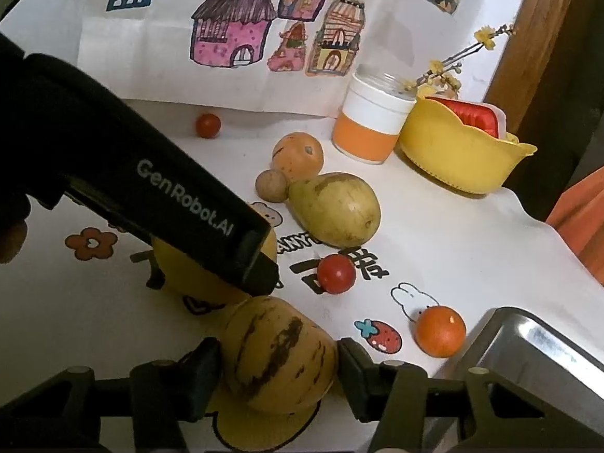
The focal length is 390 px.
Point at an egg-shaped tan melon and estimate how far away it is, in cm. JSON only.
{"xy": [279, 358], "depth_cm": 12.4}
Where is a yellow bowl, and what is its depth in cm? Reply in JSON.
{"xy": [463, 157], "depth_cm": 42.7}
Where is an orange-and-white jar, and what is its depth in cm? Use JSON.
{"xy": [374, 112], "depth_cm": 41.3}
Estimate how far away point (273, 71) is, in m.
0.355
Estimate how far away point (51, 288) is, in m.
0.175
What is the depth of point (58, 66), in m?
0.067
